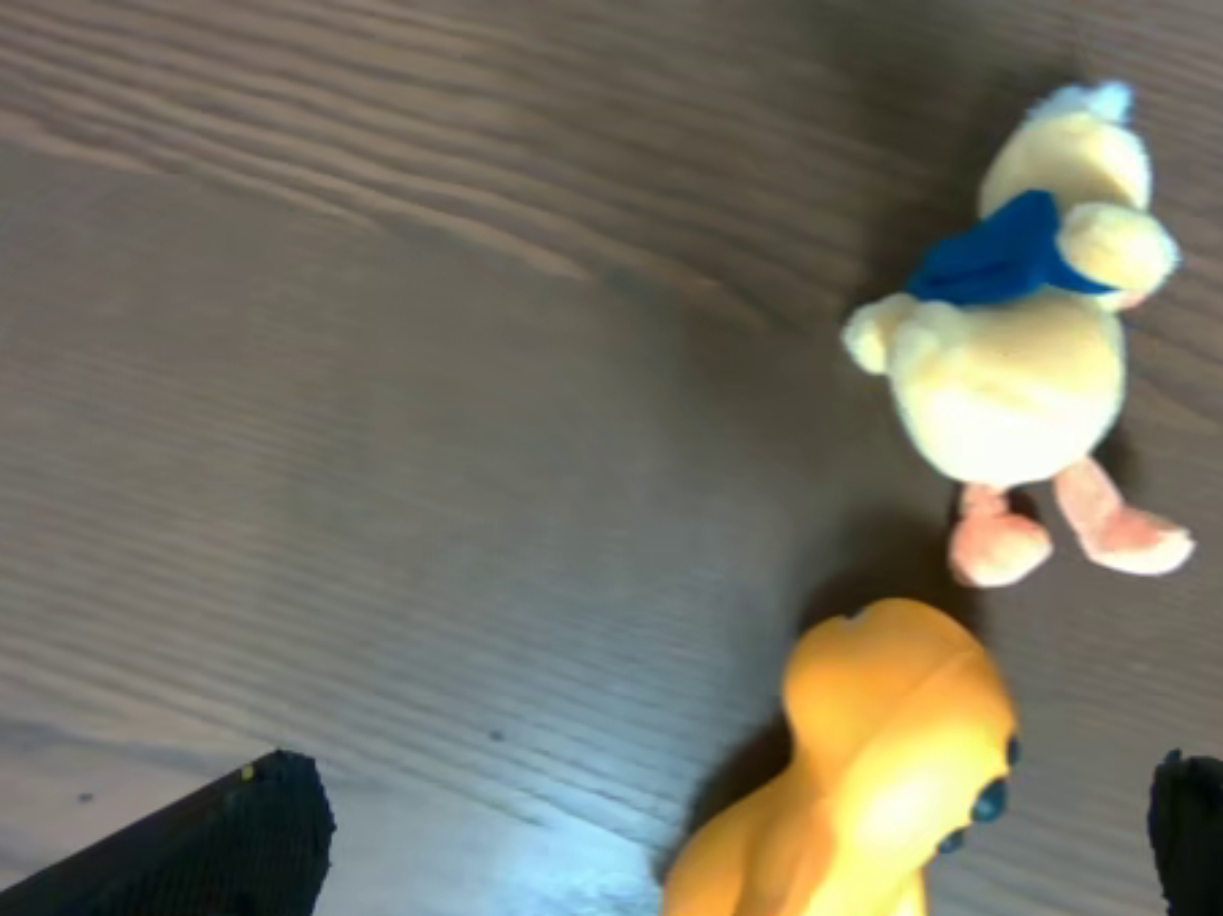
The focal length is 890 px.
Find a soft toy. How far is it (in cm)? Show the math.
Pixel: (990, 343)
Endpoints: (852, 351), (1120, 329)
Span in pixels = √((1120 - 852)² + (351 - 329)²) = 269 px
Physical span ≈ 7.9 cm
Depth = focal length · physical span / span in pixels = 890 · 7.9 / 269 = 26.1 cm
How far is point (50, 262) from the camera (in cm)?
30.0
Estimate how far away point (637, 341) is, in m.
0.300
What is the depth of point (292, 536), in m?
0.295
